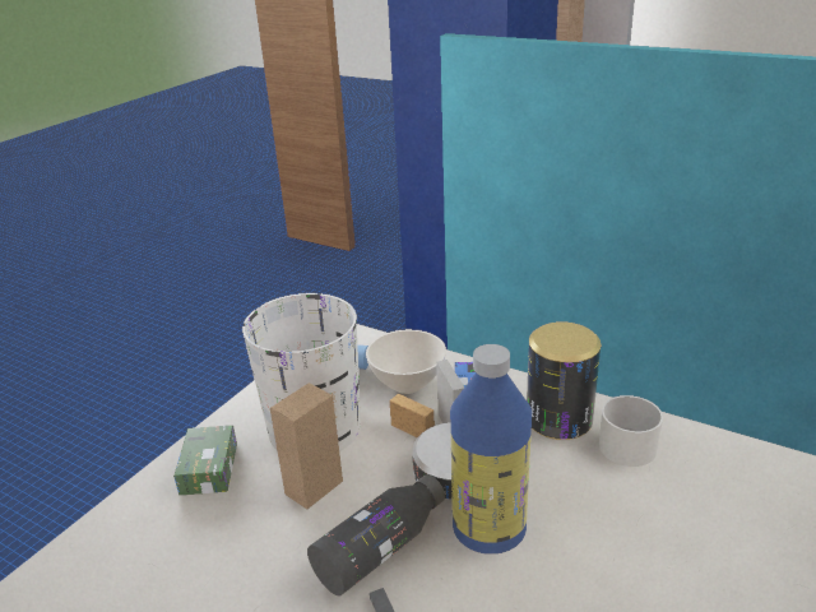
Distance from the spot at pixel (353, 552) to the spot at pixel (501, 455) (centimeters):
15.1
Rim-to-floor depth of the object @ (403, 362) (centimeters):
4.4
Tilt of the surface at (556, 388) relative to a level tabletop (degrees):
90
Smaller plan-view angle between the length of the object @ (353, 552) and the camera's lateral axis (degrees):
44
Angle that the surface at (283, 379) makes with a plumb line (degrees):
2
